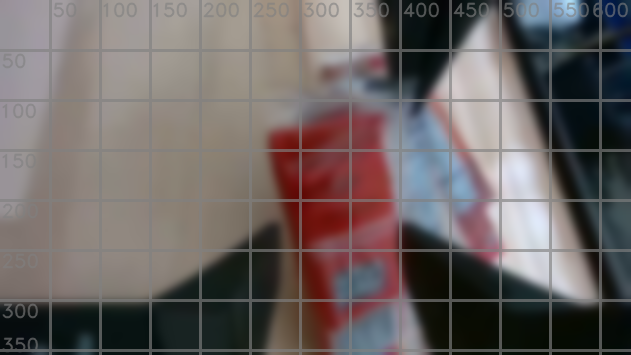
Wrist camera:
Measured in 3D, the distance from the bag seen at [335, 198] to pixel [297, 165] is 1.9 centimeters.
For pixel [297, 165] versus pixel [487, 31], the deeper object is pixel [487, 31].
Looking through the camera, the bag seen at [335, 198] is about 11.9 centimeters away.
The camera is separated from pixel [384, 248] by 12.8 centimeters.
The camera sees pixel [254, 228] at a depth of 17.4 centimeters.
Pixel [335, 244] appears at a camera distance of 12.3 centimeters.
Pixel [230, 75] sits 19.9 centimeters from the camera.
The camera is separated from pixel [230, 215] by 16.8 centimeters.
